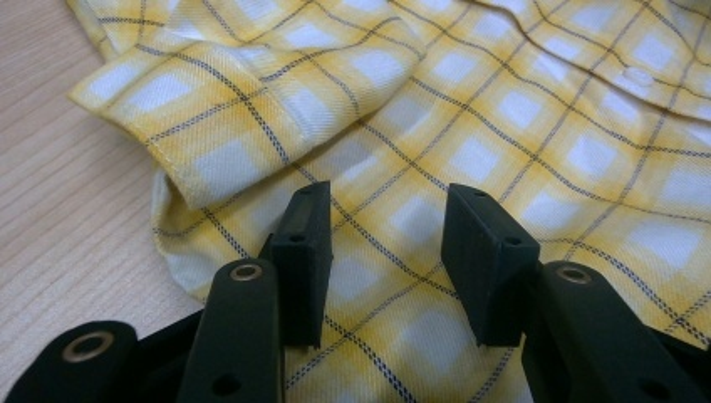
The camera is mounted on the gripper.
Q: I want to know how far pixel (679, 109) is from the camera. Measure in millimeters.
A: I'd estimate 134 mm.
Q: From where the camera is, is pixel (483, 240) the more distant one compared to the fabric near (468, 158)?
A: nope
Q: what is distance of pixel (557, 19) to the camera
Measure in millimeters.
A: It's about 154 mm away.
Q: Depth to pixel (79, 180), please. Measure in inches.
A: It's 5 in away.
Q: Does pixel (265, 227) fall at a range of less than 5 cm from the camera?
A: nope
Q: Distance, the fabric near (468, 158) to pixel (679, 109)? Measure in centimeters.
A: The distance is about 8 cm.
